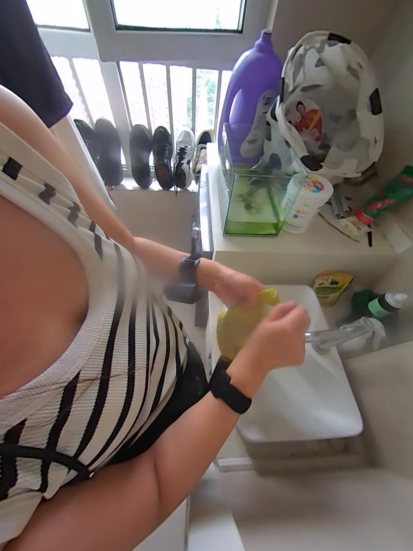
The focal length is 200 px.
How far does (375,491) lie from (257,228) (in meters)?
0.610

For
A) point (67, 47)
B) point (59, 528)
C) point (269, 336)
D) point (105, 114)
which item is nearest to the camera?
point (59, 528)

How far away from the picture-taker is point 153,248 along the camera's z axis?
0.404 meters

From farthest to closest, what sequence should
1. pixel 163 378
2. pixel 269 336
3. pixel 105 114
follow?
pixel 105 114 > pixel 163 378 > pixel 269 336

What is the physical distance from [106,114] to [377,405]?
1597mm

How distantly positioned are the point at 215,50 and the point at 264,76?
323mm

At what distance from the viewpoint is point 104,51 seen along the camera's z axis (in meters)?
0.701

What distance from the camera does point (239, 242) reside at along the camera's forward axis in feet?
2.043

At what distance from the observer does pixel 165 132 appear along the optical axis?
105.1 cm

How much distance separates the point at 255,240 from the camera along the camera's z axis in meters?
0.634

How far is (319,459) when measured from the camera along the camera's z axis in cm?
50.1

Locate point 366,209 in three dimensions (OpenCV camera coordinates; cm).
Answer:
(54.5, -22.4, 66.6)

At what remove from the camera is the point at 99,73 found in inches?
36.18

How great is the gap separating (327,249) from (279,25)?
91.3cm

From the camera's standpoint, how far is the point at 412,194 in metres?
0.596

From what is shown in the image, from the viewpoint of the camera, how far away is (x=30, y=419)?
0.137m

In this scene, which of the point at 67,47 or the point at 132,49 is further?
the point at 67,47

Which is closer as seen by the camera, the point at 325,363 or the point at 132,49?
the point at 325,363

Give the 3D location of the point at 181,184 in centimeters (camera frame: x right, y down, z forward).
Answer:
(-14.7, -52.5, 113.3)

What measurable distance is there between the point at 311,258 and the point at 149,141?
1.089 meters

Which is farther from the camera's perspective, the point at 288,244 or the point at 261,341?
the point at 288,244

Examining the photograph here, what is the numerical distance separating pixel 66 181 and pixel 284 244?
0.581 metres

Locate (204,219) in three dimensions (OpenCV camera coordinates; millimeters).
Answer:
(-11, -341, 1194)
